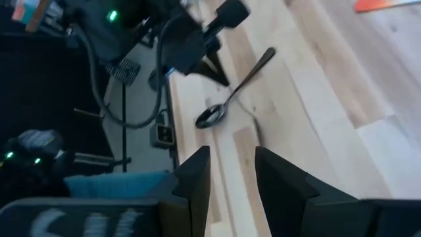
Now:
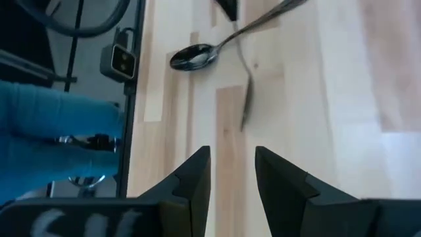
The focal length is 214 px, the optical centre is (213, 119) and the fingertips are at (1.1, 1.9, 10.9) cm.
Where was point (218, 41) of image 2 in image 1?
[225, 100]
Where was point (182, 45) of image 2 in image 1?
[201, 109]
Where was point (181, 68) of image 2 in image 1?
[205, 126]
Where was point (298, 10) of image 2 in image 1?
[271, 62]
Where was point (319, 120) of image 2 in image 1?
[308, 132]
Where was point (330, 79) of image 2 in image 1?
[307, 101]
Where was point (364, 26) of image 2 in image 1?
[317, 58]
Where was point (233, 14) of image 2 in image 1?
[225, 81]
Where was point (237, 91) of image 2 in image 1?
[247, 130]
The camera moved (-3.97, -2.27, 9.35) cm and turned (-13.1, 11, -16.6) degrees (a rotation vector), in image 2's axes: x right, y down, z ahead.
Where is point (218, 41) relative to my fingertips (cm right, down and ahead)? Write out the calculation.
Same point in image 1: (225, 100)
Lens distortion: small
Corrected for the turn = (225, 100) rotated by (13.1, -11, 16.6) degrees = (196, 47)
Parallax in x = 196 - 218 = -22 px
Pixels from centre = 196 - 213 = -17 px
Depth = (focal length · move right - pixels from centre · move ahead) / parallax = (214 · (-3.97) - (-17) · 9.35) / (-22) = (-849.58 - (-158.95)) / (-22) = -690.63 / (-22) = 31.4 cm
Right of the camera = (x - centre x) · depth / focal length = (218 - 213) · 31.4 / 214 = 0.7 cm
Down from the camera = (y - centre y) · depth / focal length = (41 - 119) · 31.4 / 214 = -11.4 cm
Offset = (right, down, depth) - fingertips = (0.7, -11.4, 31.4) - (1.1, 1.9, 10.9) = (-0.4, -13.3, 20.5) cm
Between the fingers? no
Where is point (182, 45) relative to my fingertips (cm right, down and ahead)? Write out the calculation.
Same point in image 1: (201, 109)
Lens distortion: small
Corrected for the turn = (201, 109) rotated by (13.1, -11, 16.6) degrees = (169, 49)
Parallax in x = 169 - 182 = -13 px
Pixels from centre = 169 - 213 = -44 px
Depth = (focal length · move right - pixels from centre · move ahead) / parallax = (214 · (-3.97) - (-44) · 9.35) / (-13) = (-849.58 - (-411.4)) / (-13) = -438.18 / (-13) = 33.7 cm
Right of the camera = (x - centre x) · depth / focal length = (182 - 213) · 33.7 / 214 = -4.9 cm
Down from the camera = (y - centre y) · depth / focal length = (45 - 119) · 33.7 / 214 = -11.7 cm
Offset = (right, down, depth) - fingertips = (-4.9, -11.7, 33.7) - (1.1, 1.9, 10.9) = (-6.0, -13.6, 22.8) cm
Between the fingers? no
